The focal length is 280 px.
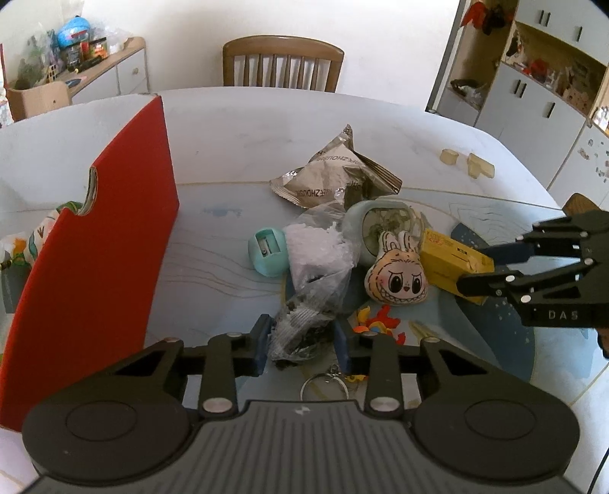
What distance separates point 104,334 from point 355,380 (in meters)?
0.14

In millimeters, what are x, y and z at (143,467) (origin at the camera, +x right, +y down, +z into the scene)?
(-30, 41, 36)

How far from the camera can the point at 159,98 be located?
0.520 ft

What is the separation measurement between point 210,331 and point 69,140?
0.670 ft

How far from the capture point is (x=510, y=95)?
160.9 centimetres

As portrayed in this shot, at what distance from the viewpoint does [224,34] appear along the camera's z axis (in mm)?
825

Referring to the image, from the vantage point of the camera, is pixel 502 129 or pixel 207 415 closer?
pixel 207 415

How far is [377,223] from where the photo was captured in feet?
0.71

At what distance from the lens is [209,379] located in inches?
2.73

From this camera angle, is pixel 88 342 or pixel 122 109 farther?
pixel 122 109

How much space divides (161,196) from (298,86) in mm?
1012

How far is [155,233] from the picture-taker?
18.6 centimetres

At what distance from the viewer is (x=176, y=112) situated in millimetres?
374

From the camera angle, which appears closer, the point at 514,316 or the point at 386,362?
the point at 386,362

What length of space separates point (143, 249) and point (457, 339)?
0.24 m

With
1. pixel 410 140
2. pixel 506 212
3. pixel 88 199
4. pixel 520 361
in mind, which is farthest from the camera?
pixel 410 140

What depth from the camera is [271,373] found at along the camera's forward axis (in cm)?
16.4

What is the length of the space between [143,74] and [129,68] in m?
0.15

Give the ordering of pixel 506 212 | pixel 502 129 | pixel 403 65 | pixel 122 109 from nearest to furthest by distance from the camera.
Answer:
pixel 122 109
pixel 506 212
pixel 403 65
pixel 502 129

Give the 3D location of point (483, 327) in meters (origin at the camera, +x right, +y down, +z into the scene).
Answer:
(0.154, 0.064, 0.202)

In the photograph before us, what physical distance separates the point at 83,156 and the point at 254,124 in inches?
9.28

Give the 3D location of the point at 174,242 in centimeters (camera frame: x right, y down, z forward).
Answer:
(-10.5, -0.9, 21.9)

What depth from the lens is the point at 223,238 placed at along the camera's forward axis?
0.23m
